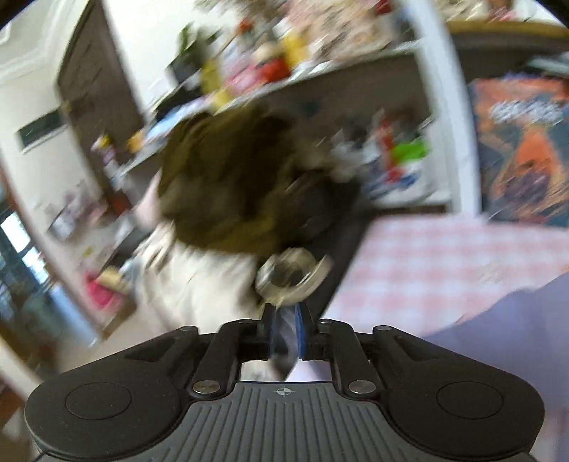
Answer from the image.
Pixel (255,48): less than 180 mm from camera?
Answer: no
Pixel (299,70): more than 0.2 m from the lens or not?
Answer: yes
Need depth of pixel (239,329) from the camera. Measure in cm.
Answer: Roughly 9.6 cm.
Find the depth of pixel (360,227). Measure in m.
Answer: Its depth is about 0.454 m.
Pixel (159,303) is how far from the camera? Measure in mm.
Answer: 421 mm or so.
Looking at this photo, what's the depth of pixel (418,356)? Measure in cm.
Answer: Around 7.3 cm.
